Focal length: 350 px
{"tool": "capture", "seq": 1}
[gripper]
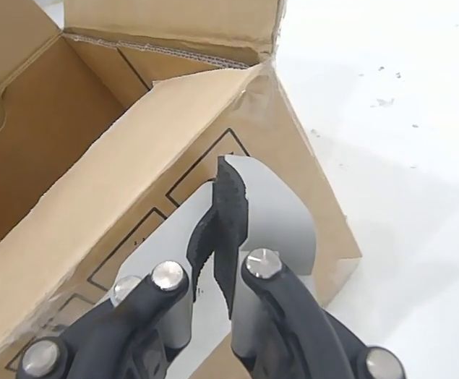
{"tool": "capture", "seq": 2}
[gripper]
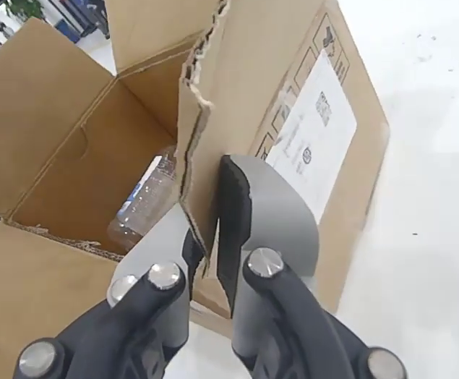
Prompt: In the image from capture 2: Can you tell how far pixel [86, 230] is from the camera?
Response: 42.4 cm

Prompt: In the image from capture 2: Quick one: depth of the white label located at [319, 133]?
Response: 22.0 cm

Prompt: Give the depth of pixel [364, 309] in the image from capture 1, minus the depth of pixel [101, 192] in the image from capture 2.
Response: -21.3 cm

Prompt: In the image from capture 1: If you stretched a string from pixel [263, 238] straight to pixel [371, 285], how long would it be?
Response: 16.9 cm

